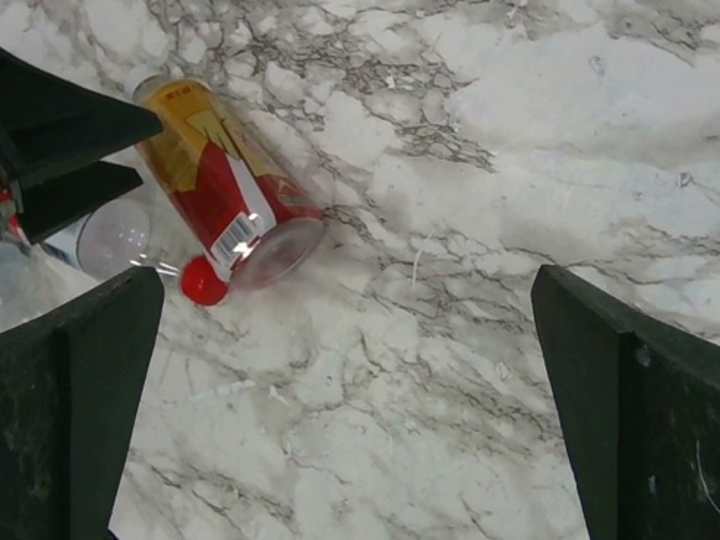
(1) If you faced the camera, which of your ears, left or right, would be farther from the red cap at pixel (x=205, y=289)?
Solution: Left.
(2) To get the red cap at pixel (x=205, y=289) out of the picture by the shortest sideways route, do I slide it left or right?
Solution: Left.
